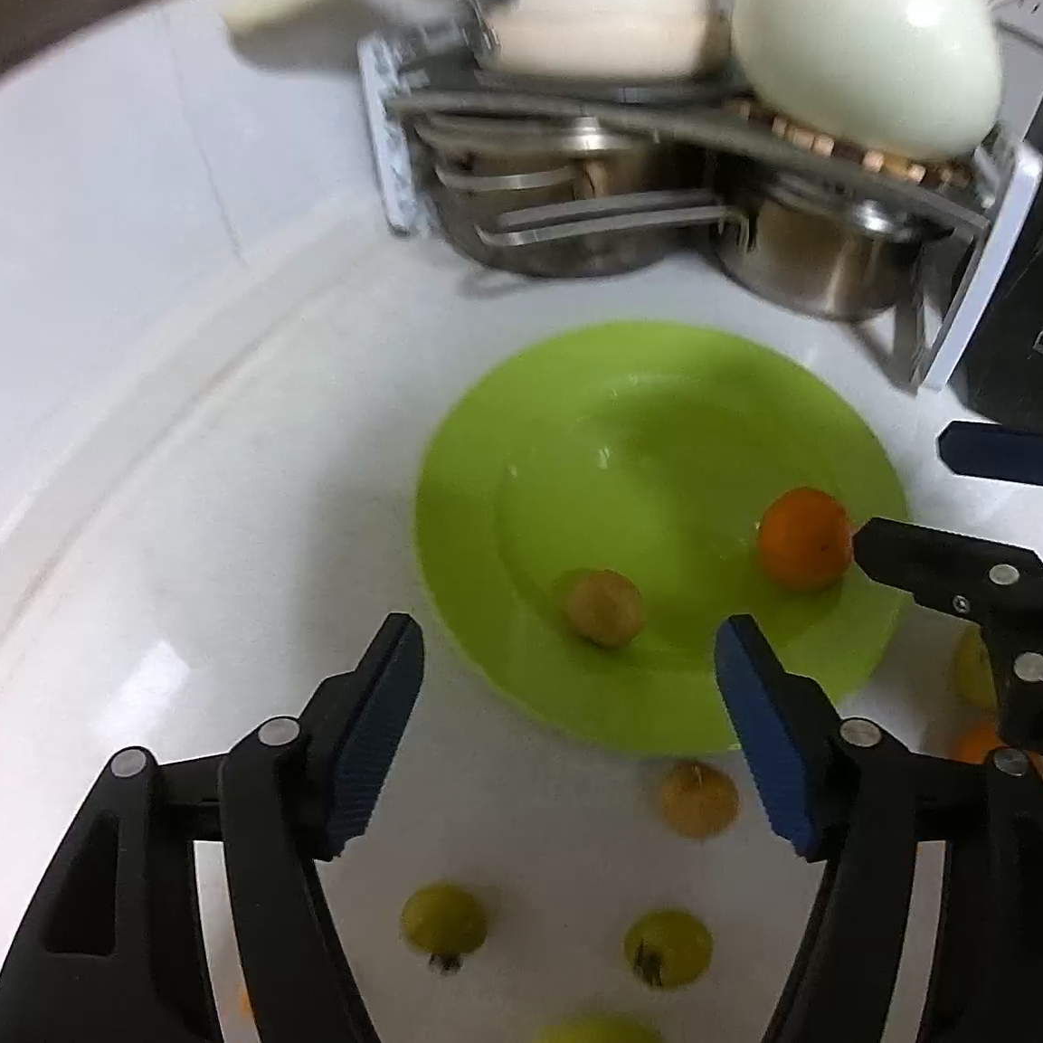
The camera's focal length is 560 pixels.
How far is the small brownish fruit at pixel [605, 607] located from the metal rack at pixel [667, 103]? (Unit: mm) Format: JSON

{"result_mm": 261}

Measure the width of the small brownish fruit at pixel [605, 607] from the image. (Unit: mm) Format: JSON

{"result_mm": 31}

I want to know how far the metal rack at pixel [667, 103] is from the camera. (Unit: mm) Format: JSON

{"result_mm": 250}

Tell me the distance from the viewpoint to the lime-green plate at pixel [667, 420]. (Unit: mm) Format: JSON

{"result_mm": 275}

